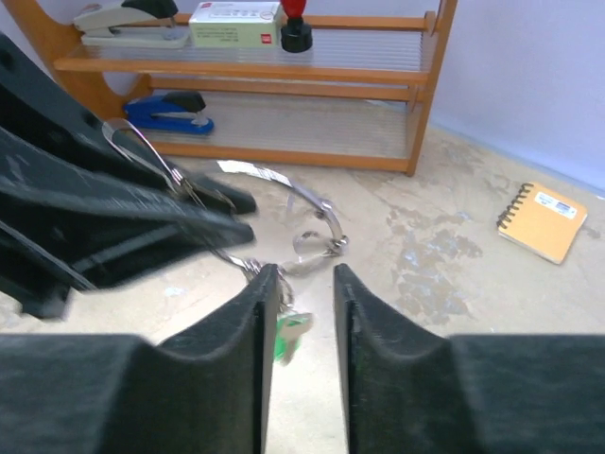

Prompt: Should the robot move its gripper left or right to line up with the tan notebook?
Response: right

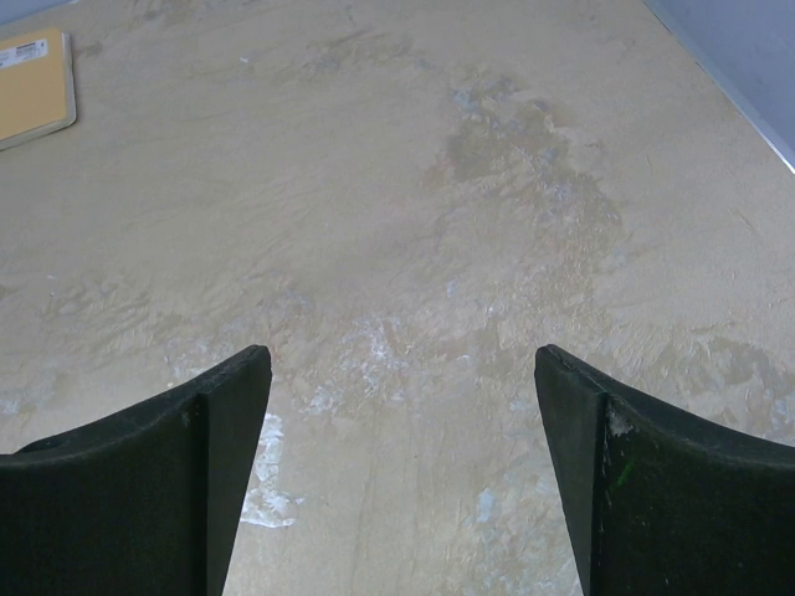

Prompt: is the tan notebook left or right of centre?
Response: left

